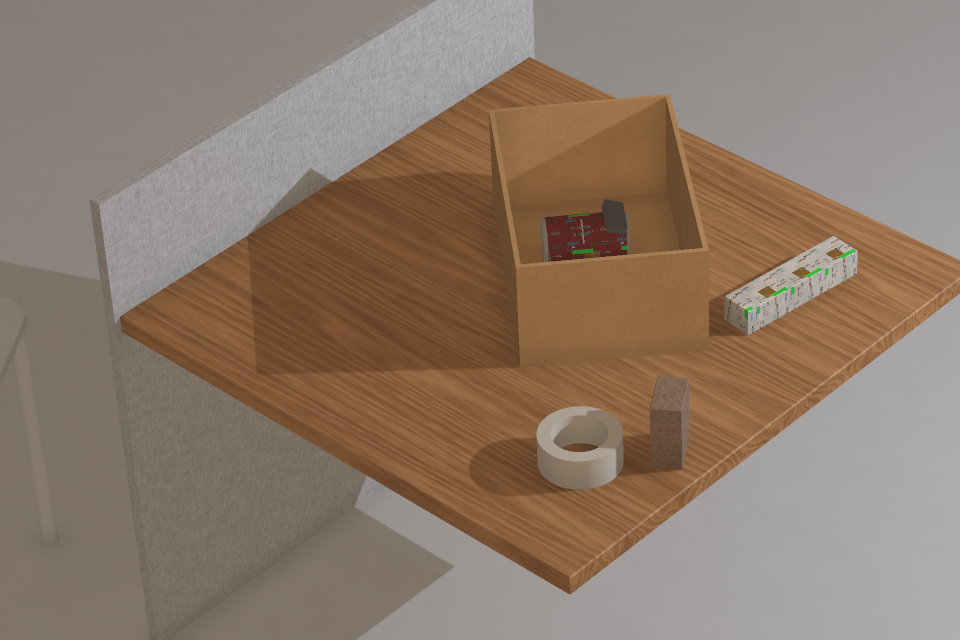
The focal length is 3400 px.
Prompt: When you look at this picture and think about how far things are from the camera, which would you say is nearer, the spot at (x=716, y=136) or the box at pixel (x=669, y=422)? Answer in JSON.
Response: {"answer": "box at pixel (x=669, y=422)"}

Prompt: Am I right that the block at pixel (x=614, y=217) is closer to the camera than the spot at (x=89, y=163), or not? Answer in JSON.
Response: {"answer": true}

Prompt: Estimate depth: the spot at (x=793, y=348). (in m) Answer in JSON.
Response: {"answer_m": 4.64}

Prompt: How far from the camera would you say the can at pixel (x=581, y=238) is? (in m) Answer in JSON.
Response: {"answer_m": 4.77}

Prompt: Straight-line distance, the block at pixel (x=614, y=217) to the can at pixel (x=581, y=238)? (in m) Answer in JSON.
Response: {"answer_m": 0.05}

